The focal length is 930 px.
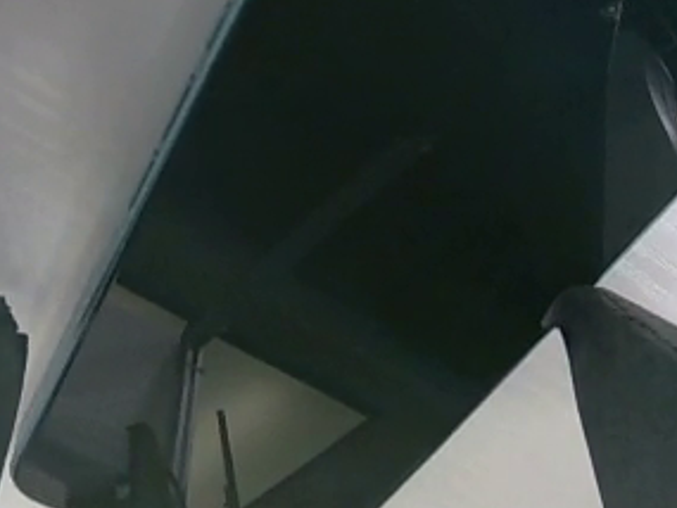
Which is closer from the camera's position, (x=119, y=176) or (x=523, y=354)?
(x=119, y=176)

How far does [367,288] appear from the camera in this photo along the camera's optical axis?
0.15 m

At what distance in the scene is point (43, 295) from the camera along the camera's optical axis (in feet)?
0.52

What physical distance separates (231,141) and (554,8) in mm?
47

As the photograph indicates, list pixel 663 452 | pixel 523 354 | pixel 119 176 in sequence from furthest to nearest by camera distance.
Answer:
pixel 523 354
pixel 119 176
pixel 663 452

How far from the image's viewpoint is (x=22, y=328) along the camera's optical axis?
0.16 meters

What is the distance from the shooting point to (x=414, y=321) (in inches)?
6.09

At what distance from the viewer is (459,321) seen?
155 mm

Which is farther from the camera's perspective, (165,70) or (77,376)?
(77,376)

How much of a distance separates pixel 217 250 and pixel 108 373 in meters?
0.04

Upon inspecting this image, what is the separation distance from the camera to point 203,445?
0.576 ft

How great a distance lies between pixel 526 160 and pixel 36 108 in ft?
0.23

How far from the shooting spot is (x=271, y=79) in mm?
124

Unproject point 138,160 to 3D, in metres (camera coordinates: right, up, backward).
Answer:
(-0.030, 0.014, -0.140)

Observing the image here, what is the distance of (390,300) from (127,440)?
0.06m

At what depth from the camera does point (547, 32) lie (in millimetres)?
120

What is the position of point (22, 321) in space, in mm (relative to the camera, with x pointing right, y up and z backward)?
(-55, -12, -161)

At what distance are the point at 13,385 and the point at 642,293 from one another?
10.5cm

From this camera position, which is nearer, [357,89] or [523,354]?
[357,89]

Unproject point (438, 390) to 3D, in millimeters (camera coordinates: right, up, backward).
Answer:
(18, -24, -167)

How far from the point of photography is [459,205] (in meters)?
0.14

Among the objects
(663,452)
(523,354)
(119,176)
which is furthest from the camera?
(523,354)

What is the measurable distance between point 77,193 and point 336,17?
0.05 meters
